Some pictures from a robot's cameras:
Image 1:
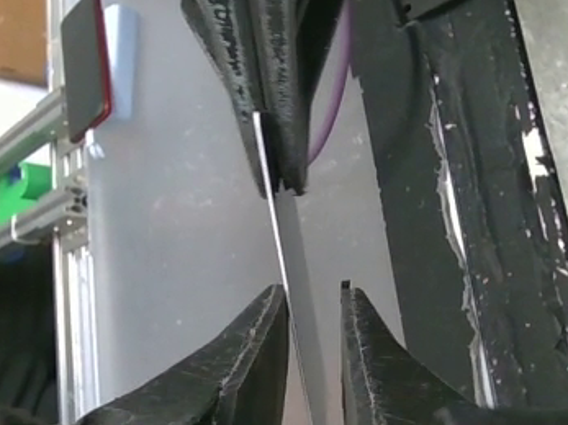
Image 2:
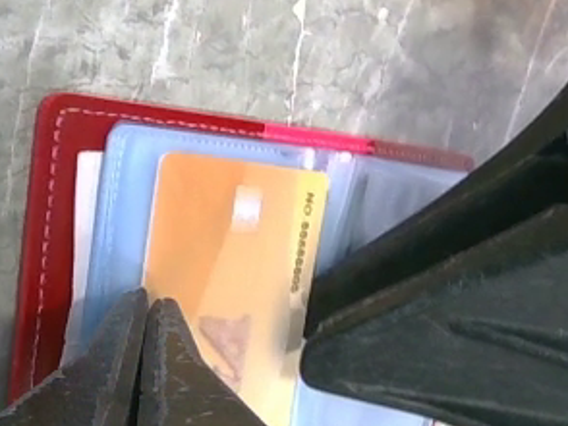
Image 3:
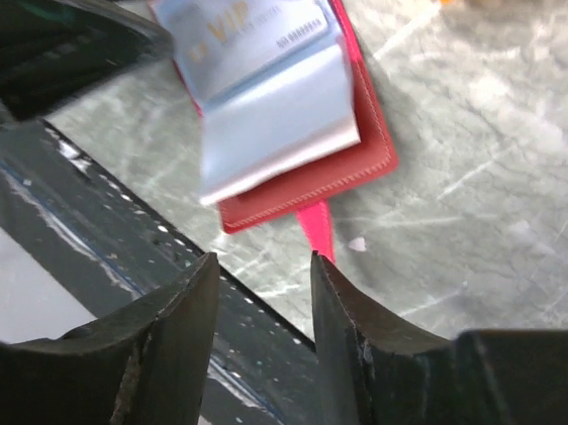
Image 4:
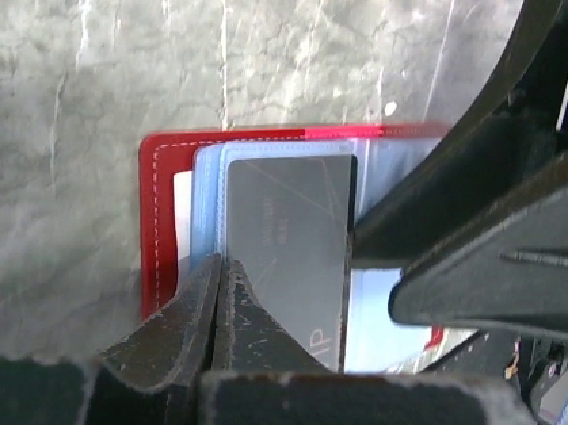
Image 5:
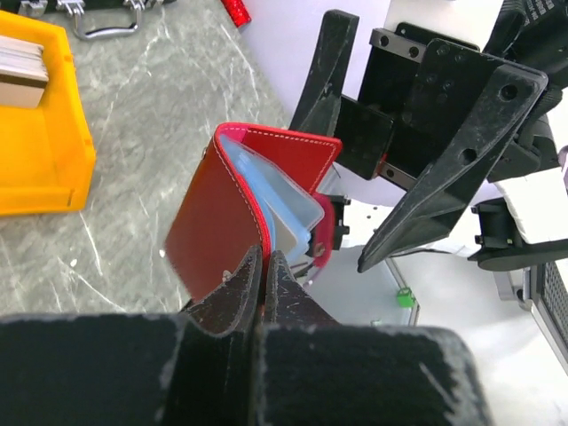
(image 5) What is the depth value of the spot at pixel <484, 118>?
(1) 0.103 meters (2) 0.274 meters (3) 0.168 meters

(3) 0.168 meters

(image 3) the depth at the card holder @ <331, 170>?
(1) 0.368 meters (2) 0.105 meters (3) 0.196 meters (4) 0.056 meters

(3) 0.196 meters

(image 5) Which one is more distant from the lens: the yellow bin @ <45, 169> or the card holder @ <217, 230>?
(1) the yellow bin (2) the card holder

(1) the yellow bin

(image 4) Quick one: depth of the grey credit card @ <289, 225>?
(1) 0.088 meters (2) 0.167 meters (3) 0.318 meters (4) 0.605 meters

(2) 0.167 meters

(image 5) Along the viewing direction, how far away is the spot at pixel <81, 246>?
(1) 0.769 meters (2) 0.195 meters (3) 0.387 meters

(3) 0.387 meters

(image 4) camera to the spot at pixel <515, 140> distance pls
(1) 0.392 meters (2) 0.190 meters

(2) 0.190 meters

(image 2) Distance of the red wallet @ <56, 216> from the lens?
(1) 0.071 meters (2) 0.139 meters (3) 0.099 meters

(2) 0.139 meters

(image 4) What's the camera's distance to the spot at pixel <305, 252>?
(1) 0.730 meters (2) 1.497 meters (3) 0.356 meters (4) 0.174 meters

(4) 0.174 meters

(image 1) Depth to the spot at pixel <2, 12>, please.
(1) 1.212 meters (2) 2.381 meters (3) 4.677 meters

(2) 2.381 meters

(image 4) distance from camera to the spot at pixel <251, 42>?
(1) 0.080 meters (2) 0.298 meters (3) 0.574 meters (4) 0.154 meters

(4) 0.154 meters

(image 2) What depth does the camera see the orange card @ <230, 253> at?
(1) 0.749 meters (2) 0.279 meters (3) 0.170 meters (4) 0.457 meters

(3) 0.170 meters

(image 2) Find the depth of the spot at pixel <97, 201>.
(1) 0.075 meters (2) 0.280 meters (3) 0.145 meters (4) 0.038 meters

(3) 0.145 meters

